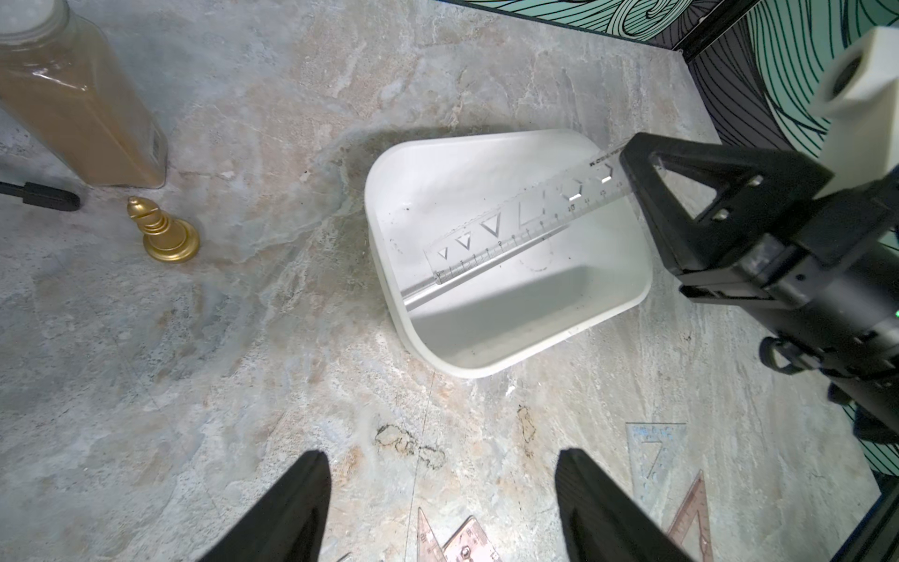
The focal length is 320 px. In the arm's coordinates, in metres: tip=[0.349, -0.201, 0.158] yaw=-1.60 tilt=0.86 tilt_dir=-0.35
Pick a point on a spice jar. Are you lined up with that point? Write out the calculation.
Spice jar: pixel (88, 107)
Spot straight below the gripper: (372, 430)
Offset right in the image ≈ -0.157 m
Offset up in the image ≈ 0.145 m
Image right, in the arm's axes = (cos(yaw), sin(yaw)) = (cos(-1.60), sin(-1.60)) = (-0.029, -1.000)
Image up, in the arm's axes = (-sin(yaw), cos(yaw)) = (1.000, -0.029)
Move = offset right * image right + offset up * image up = -0.157 * (-0.029, -1.000) + 0.145 * (1.000, -0.029) = (0.150, 0.153) m
New position = tip + move = (0.349, -0.201) + (0.150, 0.153) = (0.499, -0.048) m
Distance to move = sqrt(0.150^2 + 0.153^2) = 0.214 m
Lined up (within 0.02 m)? 0.214 >= 0.02, so no
